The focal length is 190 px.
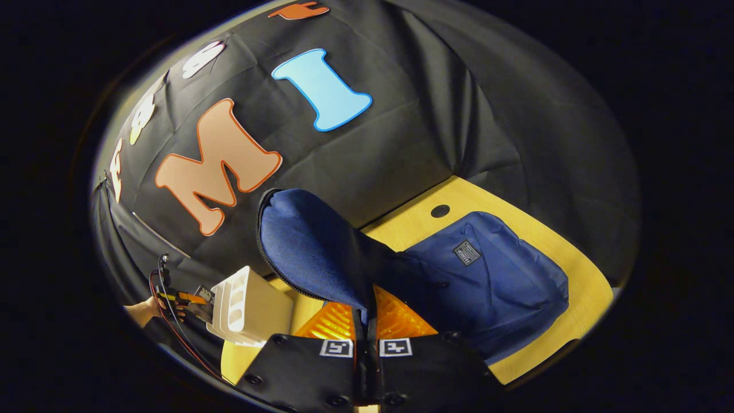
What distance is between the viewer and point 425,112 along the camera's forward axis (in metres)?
0.42

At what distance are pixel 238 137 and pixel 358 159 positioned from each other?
333 millimetres

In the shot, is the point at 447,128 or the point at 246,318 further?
the point at 447,128

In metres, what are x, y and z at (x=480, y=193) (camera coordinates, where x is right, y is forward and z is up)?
(0.313, 0.433, 0.058)

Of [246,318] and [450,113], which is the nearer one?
[246,318]

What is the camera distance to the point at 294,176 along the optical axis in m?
0.45

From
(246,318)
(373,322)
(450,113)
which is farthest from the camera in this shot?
(450,113)

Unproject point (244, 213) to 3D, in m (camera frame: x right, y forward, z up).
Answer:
(-0.355, 0.446, -0.007)

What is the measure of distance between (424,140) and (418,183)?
0.15 meters

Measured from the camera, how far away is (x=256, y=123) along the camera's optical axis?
1.152ft

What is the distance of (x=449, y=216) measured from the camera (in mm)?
438

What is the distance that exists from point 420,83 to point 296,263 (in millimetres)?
563

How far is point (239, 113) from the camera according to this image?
0.32 m

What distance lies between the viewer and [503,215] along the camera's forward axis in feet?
1.06

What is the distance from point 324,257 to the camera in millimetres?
104

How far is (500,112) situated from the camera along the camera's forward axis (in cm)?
36.7

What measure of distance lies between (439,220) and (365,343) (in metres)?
0.43

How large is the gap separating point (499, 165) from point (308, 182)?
0.60 meters

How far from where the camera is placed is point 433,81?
0.37 meters

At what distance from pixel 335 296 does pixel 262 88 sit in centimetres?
54.0

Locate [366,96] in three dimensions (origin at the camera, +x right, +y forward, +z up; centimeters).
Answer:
(0.0, 38.4, 33.7)

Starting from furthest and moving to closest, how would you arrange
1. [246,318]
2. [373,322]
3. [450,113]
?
[450,113] → [246,318] → [373,322]
